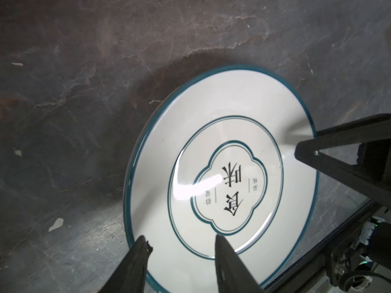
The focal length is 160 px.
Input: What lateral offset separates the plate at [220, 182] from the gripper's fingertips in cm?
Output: 3.9 cm right
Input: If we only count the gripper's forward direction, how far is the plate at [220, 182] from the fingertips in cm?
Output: about 6.3 cm
